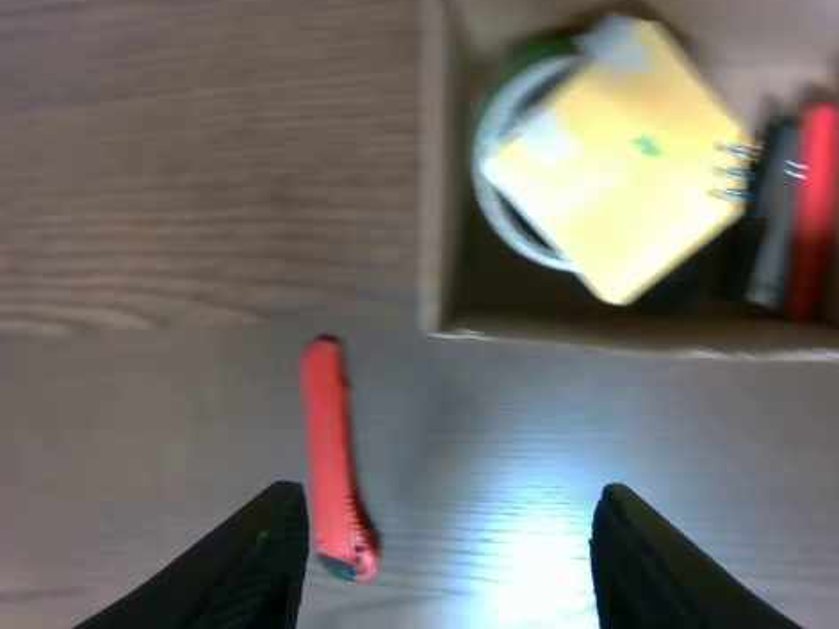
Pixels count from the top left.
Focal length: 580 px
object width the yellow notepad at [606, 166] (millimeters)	77
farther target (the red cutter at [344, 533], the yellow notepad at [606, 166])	red cutter
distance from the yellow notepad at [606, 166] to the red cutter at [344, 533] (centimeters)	26.4
